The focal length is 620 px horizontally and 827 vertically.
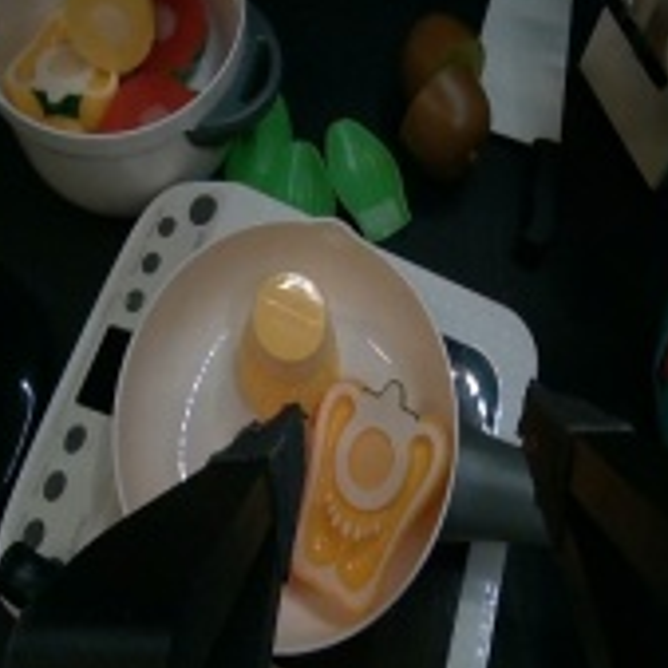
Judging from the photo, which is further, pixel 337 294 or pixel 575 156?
pixel 575 156

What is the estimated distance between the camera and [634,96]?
318 mm

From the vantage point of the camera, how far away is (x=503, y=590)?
247mm

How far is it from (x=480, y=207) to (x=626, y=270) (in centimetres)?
7.9

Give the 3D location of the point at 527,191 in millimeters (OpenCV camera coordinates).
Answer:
(100, -55, 313)

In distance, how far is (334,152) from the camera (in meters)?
0.305

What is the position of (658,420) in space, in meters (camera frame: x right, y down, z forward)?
(0.148, 0.030, 0.270)

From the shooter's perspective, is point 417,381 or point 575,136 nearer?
point 417,381

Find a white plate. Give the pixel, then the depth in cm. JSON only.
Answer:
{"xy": [195, 440], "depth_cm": 22.6}

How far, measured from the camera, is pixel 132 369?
0.217 metres

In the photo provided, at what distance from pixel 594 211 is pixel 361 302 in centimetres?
15.6

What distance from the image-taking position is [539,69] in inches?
13.63

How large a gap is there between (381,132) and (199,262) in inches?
5.46

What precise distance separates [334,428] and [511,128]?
7.21 inches

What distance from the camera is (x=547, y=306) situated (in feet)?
0.971

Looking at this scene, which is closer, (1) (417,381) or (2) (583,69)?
(1) (417,381)

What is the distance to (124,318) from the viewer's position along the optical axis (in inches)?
10.59

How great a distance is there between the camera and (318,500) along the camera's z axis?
0.697ft
